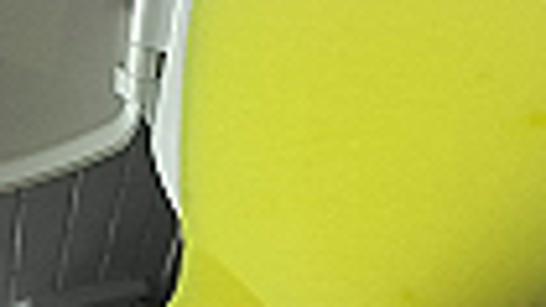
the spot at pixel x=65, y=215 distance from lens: 73.5cm
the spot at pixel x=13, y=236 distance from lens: 69.6cm
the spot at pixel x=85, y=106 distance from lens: 31.8cm
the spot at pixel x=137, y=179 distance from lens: 78.6cm
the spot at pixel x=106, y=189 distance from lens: 75.8cm
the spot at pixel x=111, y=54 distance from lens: 31.5cm
